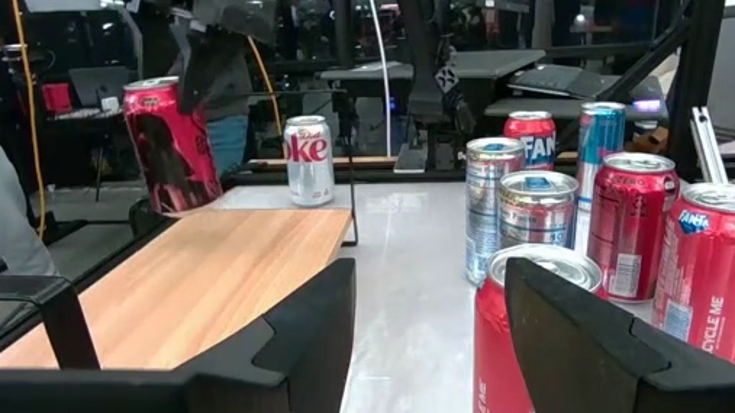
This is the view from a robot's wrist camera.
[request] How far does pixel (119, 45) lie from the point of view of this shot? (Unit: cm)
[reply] ~327 centimeters.
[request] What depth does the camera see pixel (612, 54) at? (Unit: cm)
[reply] ~319 centimeters.
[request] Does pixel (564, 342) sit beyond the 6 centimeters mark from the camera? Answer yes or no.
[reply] Yes.
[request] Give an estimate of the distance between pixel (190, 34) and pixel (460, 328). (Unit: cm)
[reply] ~33 centimeters.
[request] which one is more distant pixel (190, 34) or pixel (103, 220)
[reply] Pixel (103, 220).
